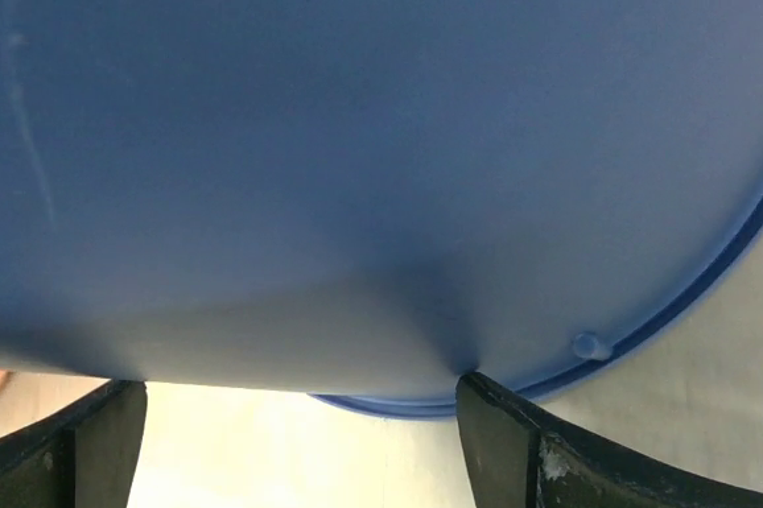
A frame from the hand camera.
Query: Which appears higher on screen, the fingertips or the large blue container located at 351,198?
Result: The large blue container located at 351,198
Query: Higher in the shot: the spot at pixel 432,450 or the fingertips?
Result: The fingertips
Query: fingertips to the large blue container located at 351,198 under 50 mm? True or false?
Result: False
